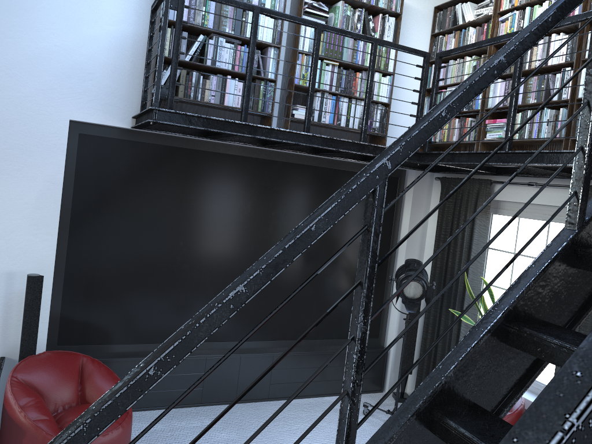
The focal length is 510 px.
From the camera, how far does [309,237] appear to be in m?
0.88

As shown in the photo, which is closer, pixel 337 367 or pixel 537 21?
pixel 537 21

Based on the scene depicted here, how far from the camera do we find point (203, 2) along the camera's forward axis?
4126 millimetres

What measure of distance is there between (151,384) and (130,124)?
374 cm

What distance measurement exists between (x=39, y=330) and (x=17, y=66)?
2.04 m

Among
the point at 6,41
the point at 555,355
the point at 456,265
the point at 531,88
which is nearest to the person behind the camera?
the point at 555,355

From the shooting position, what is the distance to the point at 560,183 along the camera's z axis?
13.6 ft

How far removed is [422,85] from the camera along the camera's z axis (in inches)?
168

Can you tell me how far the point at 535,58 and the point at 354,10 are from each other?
162cm

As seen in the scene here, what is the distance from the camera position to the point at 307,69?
178 inches

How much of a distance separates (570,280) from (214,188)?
3769 mm

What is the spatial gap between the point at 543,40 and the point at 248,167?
2.71 metres

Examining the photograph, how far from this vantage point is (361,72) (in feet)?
15.9

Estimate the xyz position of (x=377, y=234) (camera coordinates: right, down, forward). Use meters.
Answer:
(0.15, 0.06, 0.94)

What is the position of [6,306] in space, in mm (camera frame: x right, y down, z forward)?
(-2233, 810, 3945)

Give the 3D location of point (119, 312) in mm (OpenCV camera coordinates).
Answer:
(-1522, 957, 4414)

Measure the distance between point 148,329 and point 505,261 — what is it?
3.31 m

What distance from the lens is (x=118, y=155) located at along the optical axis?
170 inches

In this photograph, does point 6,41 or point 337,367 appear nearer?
point 6,41

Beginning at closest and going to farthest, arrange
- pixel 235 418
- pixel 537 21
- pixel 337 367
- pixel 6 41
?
pixel 537 21
pixel 6 41
pixel 235 418
pixel 337 367

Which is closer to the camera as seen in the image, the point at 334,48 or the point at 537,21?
the point at 537,21

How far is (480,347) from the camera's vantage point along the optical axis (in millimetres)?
1081

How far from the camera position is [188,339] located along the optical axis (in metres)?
0.80
